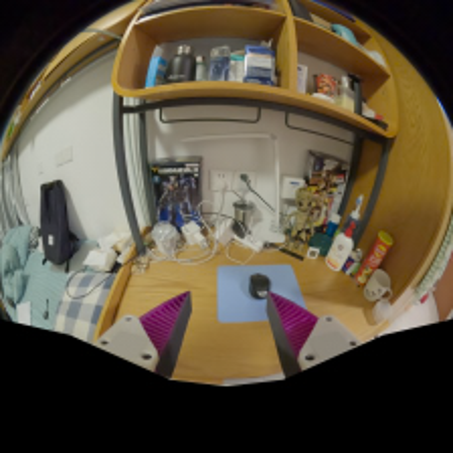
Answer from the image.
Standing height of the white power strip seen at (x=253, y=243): 3.9 cm.
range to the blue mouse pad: 48.3 cm.
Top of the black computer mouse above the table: 4.5 cm.
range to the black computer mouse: 48.3 cm.
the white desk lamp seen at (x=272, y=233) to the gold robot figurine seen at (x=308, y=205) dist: 19.6 cm.
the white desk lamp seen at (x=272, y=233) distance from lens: 73.4 cm.
